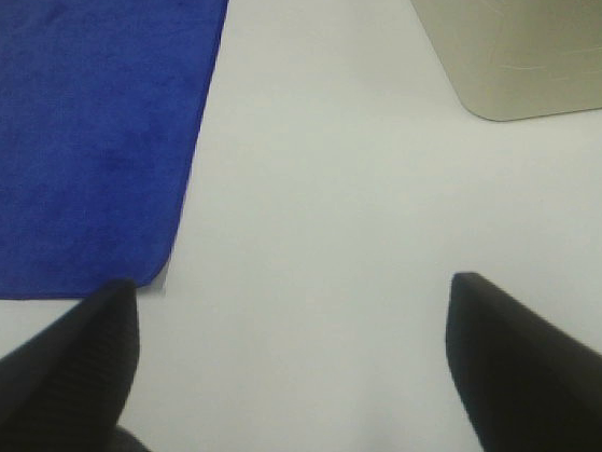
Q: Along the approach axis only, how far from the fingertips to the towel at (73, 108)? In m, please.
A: The fingertips would come level with the towel at (73, 108) after a forward move of 0.245 meters.
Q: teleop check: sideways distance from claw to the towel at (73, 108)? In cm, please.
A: Compared with the fingertips, the towel at (73, 108) sits off to the side by 13.4 centimeters to the left.
